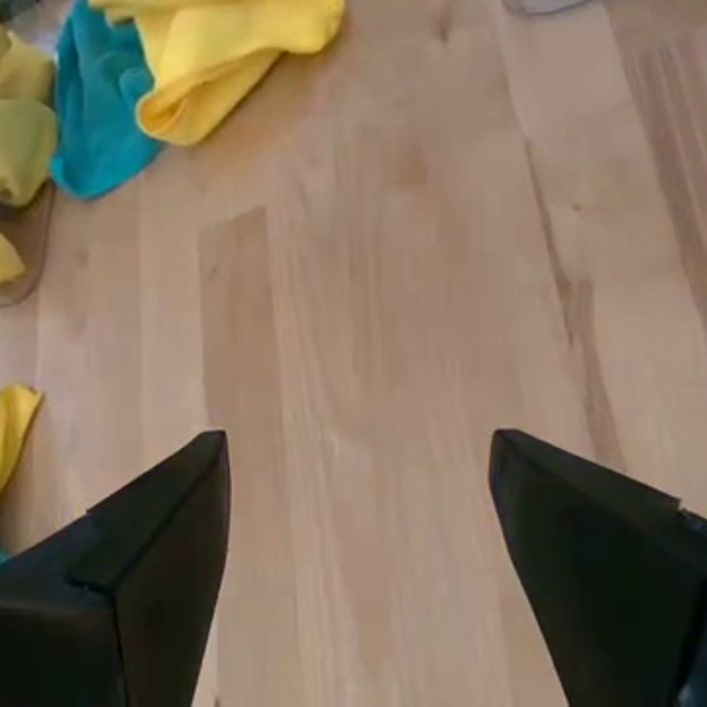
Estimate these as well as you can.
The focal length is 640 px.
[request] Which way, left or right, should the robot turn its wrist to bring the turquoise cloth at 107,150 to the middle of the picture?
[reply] Left
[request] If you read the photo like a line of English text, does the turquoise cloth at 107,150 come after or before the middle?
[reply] Before
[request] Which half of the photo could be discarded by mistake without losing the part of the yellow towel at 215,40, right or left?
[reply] Right
